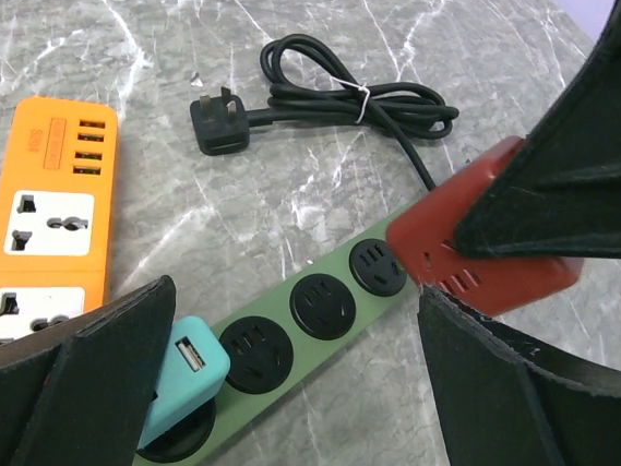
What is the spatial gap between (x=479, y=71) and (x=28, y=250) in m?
0.452

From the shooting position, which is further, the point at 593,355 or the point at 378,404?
the point at 593,355

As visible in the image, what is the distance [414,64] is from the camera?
0.426 m

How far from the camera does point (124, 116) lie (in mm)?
280

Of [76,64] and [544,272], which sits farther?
[76,64]

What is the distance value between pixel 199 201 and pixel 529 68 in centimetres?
44.7

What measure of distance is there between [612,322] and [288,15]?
38.3cm

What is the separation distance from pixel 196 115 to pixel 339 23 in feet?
0.709

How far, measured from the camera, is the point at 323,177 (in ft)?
1.020

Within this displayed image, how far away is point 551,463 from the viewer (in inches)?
2.53

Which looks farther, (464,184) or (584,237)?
(464,184)

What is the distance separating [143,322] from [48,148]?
0.472 ft

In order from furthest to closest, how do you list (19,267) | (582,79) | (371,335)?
(371,335) > (19,267) > (582,79)

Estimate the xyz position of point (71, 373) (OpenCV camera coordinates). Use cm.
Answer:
(-4.9, 2.9, 8.7)

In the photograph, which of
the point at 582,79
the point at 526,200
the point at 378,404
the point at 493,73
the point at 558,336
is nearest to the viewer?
the point at 582,79

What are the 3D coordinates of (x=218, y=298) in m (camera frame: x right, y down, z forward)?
(-0.052, 0.037, 0.240)

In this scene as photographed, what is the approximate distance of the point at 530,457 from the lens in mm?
70

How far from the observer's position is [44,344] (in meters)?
0.089

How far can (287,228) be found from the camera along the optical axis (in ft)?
0.914

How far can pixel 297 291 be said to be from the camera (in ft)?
0.733

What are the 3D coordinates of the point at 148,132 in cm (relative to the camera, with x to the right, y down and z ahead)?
(-10.6, -6.6, 28.0)

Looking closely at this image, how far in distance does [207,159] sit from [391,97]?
16.7cm

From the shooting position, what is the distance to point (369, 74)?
0.392 meters
